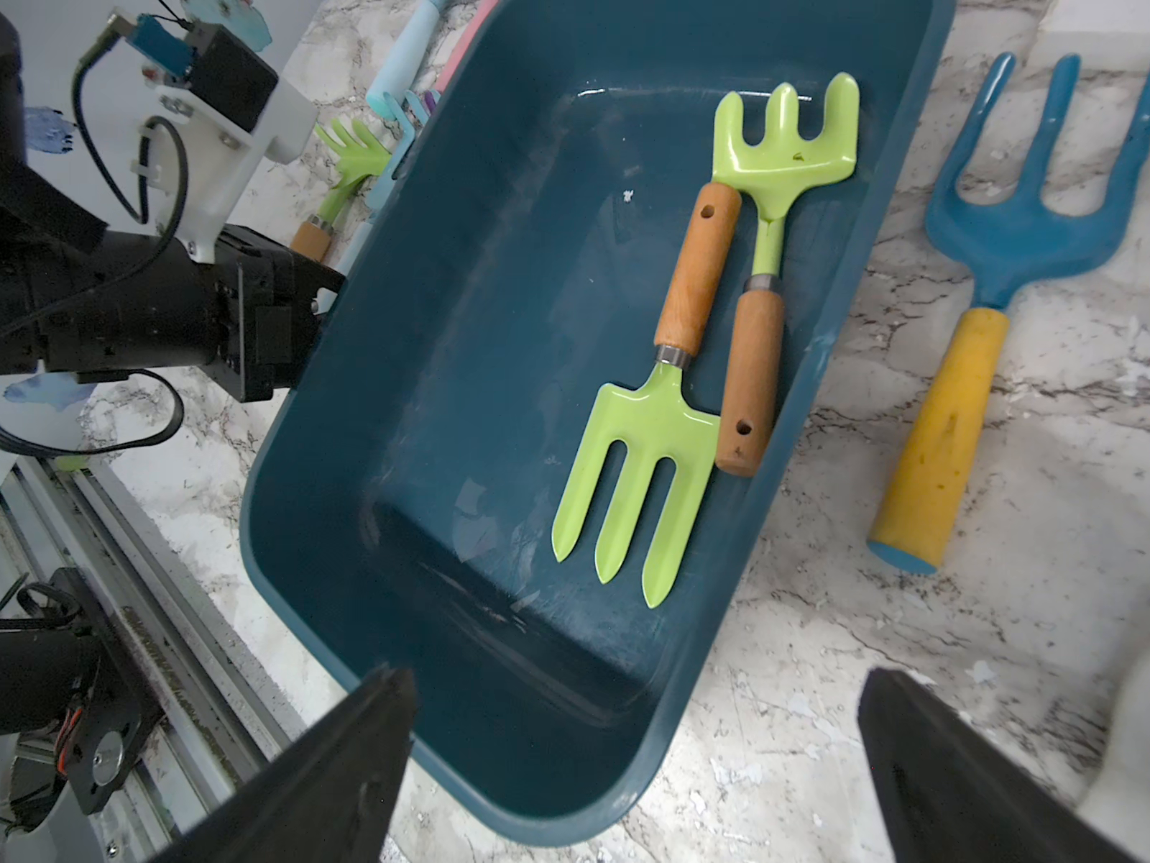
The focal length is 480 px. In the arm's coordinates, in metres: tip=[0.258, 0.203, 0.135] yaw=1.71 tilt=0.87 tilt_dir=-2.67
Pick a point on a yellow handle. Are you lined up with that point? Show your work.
Yellow handle: at (915, 519)
Spot straight below the gripper: (686, 676)
Offset right in the picture: about 0.074 m
Offset up in the picture: about 0.046 m
Picture right, in the arm's axes = (cos(yaw), sin(yaw)) = (cos(1.71), sin(1.71)) = (-0.139, 0.990)
Picture up, in the arm's axes = (-sin(yaw), cos(yaw)) = (-0.990, -0.139)
Move = offset right * picture right + offset up * picture up = 0.074 * (-0.139, 0.990) + 0.046 * (-0.990, -0.139) = (-0.056, 0.067) m
Target = tip + move = (0.258, 0.203) + (-0.056, 0.067) = (0.202, 0.270) m
Distance to move = sqrt((-0.056)^2 + 0.067^2) = 0.087 m
Lined up (within 0.02 m)? 0.087 >= 0.02, so no
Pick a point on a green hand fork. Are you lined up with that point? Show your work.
Green hand fork: at (646, 418)
Spot straight below the gripper: (686, 676)
Offset right in the picture: about -0.029 m
Offset up in the picture: about 0.097 m
Picture right, in the arm's axes = (cos(yaw), sin(yaw)) = (cos(1.71), sin(1.71)) = (-0.139, 0.990)
Picture up, in the arm's axes = (-sin(yaw), cos(yaw)) = (-0.990, -0.139)
Move = offset right * picture right + offset up * picture up = -0.029 * (-0.139, 0.990) + 0.097 * (-0.990, -0.139) = (-0.092, -0.042) m
Target = tip + move = (0.258, 0.203) + (-0.092, -0.042) = (0.166, 0.161) m
Distance to move = sqrt((-0.092)^2 + (-0.042)^2) = 0.101 m
Lined up (within 0.02 m)? 0.101 >= 0.02, so no
